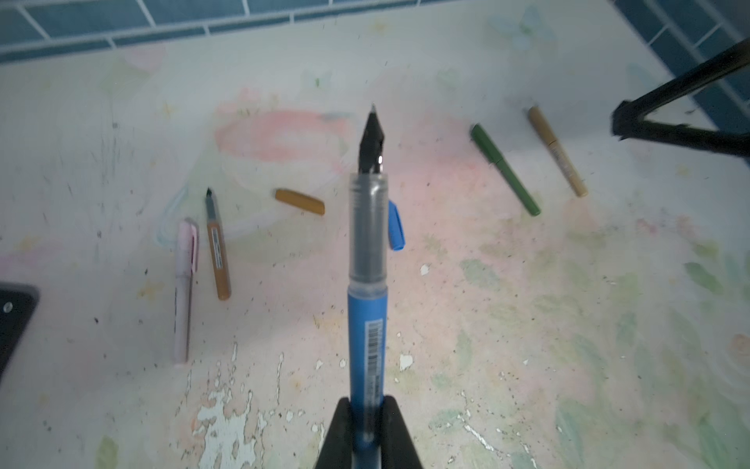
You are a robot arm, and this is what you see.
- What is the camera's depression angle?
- 65 degrees
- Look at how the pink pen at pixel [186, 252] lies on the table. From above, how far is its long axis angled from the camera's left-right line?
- 83 degrees
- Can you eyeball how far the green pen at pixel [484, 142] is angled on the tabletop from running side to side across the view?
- 59 degrees
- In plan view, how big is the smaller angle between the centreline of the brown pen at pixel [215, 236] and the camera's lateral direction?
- 72 degrees
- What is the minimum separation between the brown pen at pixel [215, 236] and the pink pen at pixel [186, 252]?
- 1.0 cm
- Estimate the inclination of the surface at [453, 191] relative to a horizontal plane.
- 0 degrees
